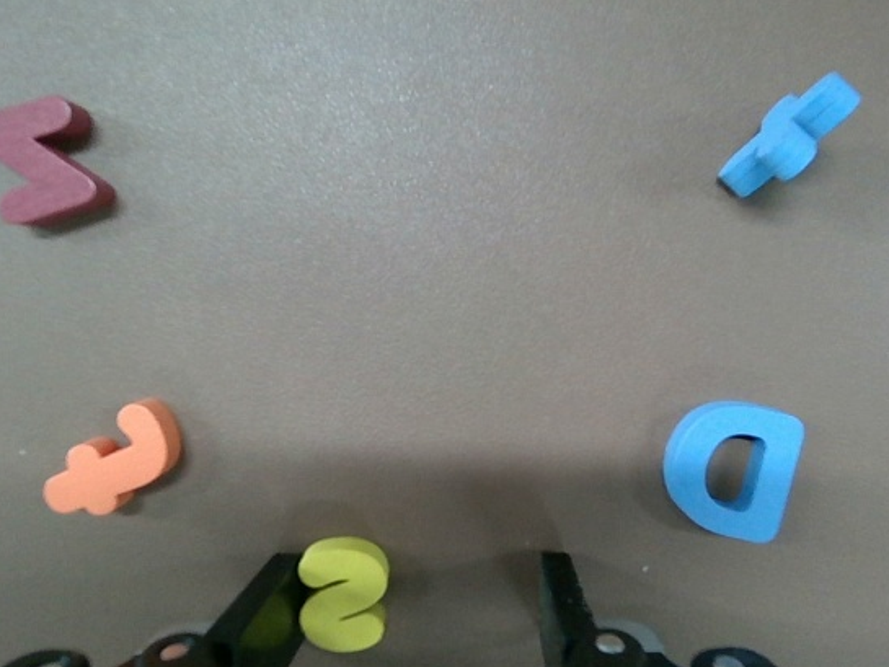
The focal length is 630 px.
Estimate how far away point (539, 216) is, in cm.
14.8
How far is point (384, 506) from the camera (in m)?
0.15
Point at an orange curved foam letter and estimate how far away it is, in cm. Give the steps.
Position in the image: (101, 475)
Endpoints: (53, 509), (174, 417)
Size in the image = sqrt((174 - 53)**2 + (509 - 417)**2) = 152 px
Physical size ~ 3.3 cm
Depth = focal length * physical size / size in the image = 630 * 3.3 / 152 = 13.7 cm
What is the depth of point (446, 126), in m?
0.15
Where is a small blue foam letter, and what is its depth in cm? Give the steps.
Position in the image: (754, 516)
Endpoints: (712, 530), (746, 401)
Size in the image = sqrt((746 - 712)**2 + (530 - 401)**2) = 133 px
Physical size ~ 3.1 cm
Depth = focal length * physical size / size in the image = 630 * 3.1 / 133 = 14.7 cm
